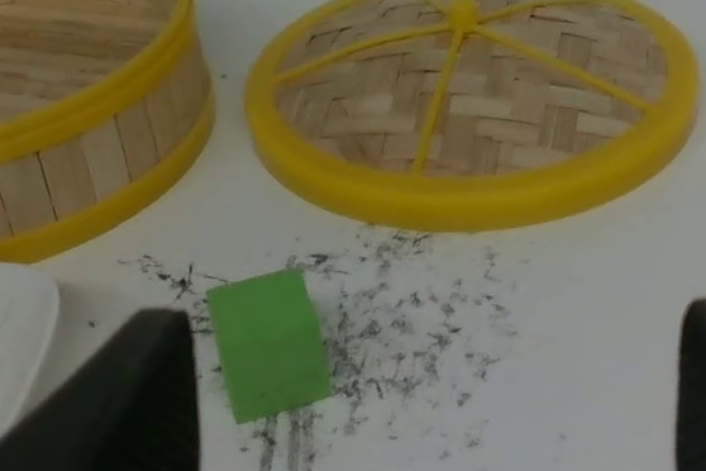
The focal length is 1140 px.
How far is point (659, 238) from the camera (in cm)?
46.6
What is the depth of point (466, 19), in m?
0.557
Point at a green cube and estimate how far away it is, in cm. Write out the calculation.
Location: (268, 334)
Endpoints: (253, 277), (286, 409)
Apparent span = √((286 - 253)² + (409 - 277)²) = 136 px
Real span ≈ 4.7 cm
Depth = focal length × real span / apparent span = 1140 × 4.7 / 136 = 39.4 cm
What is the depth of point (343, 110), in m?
0.530
